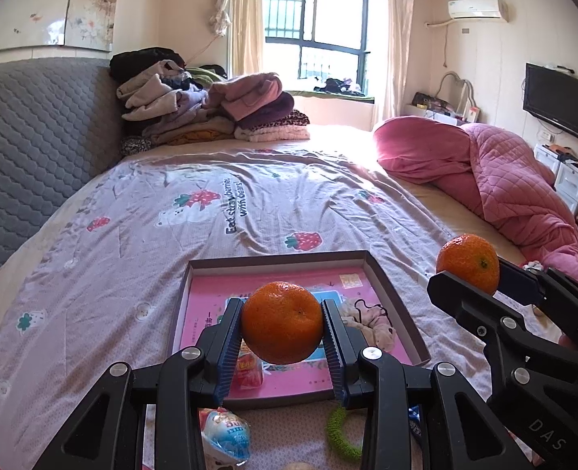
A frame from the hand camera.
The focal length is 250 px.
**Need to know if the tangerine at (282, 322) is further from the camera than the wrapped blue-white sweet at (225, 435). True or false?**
false

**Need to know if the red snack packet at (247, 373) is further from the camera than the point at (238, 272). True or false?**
false

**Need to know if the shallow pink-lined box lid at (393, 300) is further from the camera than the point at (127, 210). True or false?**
false

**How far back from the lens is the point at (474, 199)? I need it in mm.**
around 639 mm

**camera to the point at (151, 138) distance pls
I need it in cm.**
around 107.0 cm

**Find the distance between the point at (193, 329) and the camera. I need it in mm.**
around 297 mm

